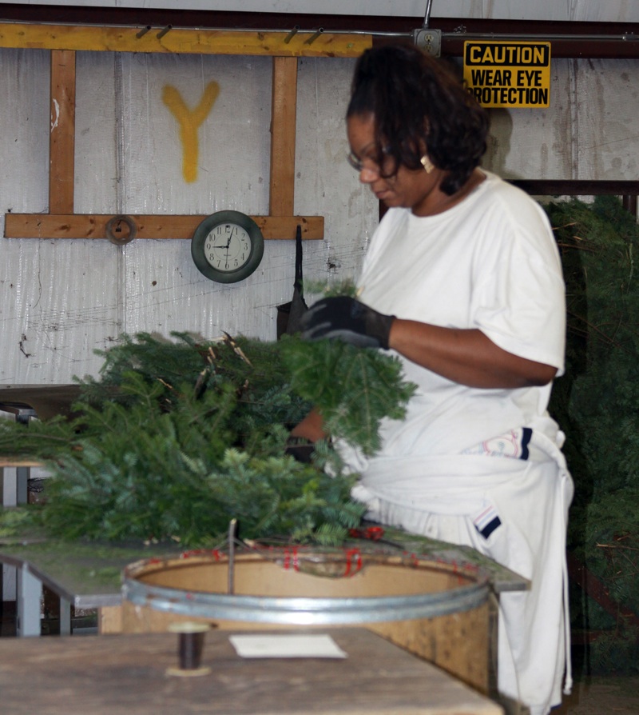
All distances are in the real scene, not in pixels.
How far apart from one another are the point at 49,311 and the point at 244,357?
119 inches

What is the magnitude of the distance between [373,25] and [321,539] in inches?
191

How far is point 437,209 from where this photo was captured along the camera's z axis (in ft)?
7.41

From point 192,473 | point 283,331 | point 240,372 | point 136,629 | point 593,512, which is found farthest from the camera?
point 283,331

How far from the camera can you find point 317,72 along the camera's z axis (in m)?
6.39

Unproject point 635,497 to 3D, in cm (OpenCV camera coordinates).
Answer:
(155, 68, 491)

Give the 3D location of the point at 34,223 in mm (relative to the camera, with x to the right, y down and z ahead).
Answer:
(-1711, -804, 6012)

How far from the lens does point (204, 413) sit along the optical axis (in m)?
2.53

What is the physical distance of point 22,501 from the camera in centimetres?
415

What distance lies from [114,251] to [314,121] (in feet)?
4.97

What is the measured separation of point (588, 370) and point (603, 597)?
1138 mm

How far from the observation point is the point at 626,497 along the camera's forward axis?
16.1 ft

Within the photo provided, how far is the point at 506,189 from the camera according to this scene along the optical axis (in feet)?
7.07

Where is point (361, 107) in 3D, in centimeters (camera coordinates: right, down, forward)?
(9, -53, 212)

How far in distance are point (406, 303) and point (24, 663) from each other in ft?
4.02

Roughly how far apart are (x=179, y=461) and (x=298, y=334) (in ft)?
1.72

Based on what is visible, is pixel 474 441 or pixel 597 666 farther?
pixel 597 666

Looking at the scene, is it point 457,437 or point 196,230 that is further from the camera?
point 196,230

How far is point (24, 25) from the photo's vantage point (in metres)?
5.83

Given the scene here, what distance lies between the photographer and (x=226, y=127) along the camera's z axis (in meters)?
6.32

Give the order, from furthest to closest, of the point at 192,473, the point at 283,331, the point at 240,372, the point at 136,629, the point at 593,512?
1. the point at 283,331
2. the point at 593,512
3. the point at 240,372
4. the point at 192,473
5. the point at 136,629

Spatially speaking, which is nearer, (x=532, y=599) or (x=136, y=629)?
(x=136, y=629)

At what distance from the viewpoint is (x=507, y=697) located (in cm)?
210
